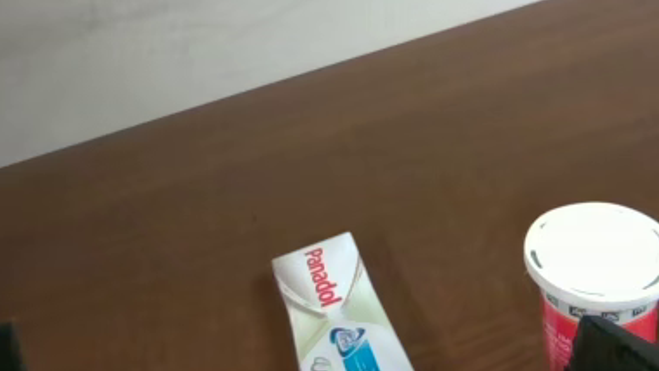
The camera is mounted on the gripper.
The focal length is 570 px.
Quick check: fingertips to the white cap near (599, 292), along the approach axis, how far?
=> 35 millimetres.
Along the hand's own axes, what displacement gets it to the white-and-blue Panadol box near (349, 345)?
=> Right by 23 millimetres, then down by 130 millimetres, then forward by 130 millimetres.
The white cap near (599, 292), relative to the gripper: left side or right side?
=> Right.
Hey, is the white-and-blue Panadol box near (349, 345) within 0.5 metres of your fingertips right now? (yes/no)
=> Yes.
